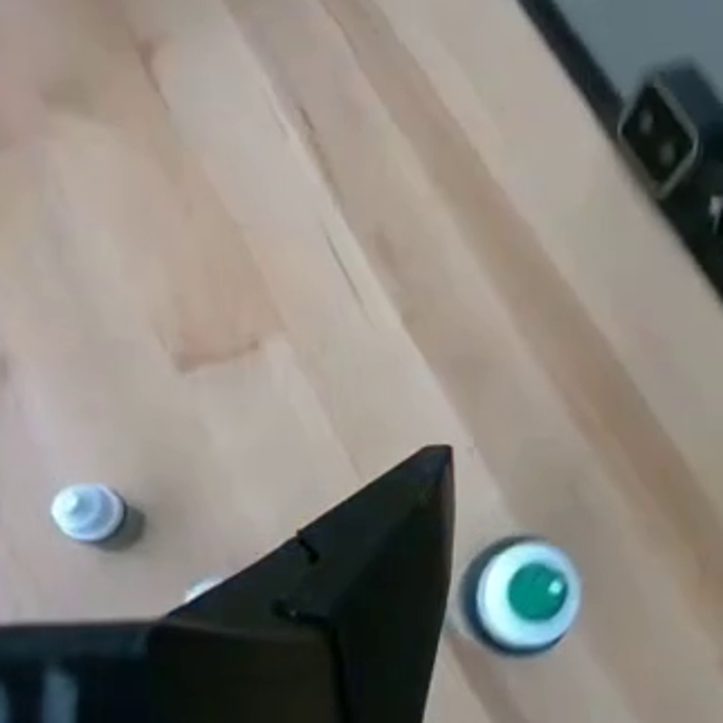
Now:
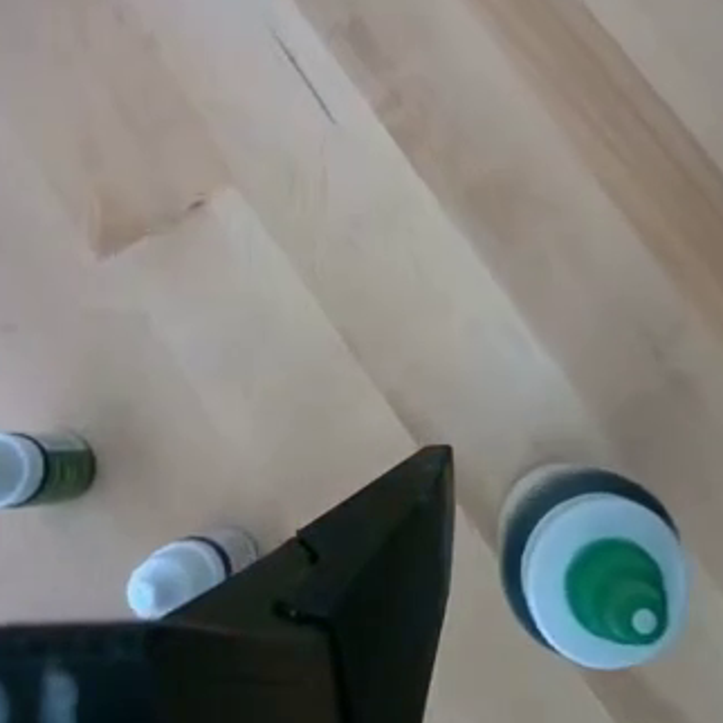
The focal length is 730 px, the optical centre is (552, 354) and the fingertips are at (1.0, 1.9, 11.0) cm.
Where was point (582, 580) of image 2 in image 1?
[517, 591]
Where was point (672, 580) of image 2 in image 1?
[569, 601]
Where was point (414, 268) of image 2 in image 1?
[404, 408]
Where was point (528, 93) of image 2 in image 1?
[498, 301]
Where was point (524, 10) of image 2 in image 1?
[500, 245]
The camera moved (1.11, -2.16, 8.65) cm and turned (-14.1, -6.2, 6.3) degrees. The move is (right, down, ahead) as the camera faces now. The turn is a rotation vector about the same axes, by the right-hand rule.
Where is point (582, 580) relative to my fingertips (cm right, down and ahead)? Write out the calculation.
In image 1: (517, 591)
Lens distortion: small
Corrected for the turn = (517, 591) rotated by (14.1, 6.2, -6.3) degrees = (612, 402)
Shift in y = 402 - 580 = -178 px
Pixels from centre = 402 - 354 = 48 px
Depth = (focal length × move down - pixels from centre × move ahead) / shift = (730 × (-2.16) - 48 × 8.65) / (-178) = (-1576.8 - 415.2) / (-178) = -1992 / (-178) = 11.2 cm
Right of the camera = (x - centre x) × depth / focal length = (582 - 552) × 11.2 / 730 = 0.5 cm
Down from the camera = (y - centre y) × depth / focal length = (580 - 354) × 11.2 / 730 = 3.5 cm
From the fingertips = (right, down, depth) - fingertips = (0.5, 3.5, 11.2) - (1.0, 1.9, 11.0) = (-0.5, 1.6, 0.2) cm
Would closing now pinch that exact spot? maybe
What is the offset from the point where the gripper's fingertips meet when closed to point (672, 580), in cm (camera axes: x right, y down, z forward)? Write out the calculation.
In image 1: (569, 601)
Lens distortion: small
Corrected for the turn = (569, 601) rotated by (14.1, 6.2, -6.3) degrees = (662, 407)
Shift in y = 407 - 580 = -173 px
Pixels from centre = 407 - 354 = 53 px
Depth = (focal length × move down - pixels from centre × move ahead) / shift = (730 × (-2.16) - 53 × 8.65) / (-173) = (-1576.8 - 458.45) / (-173) = -2035.25 / (-173) = 11.8 cm
Right of the camera = (x - centre x) × depth / focal length = (672 - 552) × 11.8 / 730 = 1.9 cm
Down from the camera = (y - centre y) × depth / focal length = (580 - 354) × 11.8 / 730 = 3.7 cm
From the fingertips = (right, down, depth) - fingertips = (1.9, 3.7, 11.8) - (1.0, 1.9, 11.0) = (0.9, 1.8, 0.8) cm
Would closing now pinch that exact spot? no
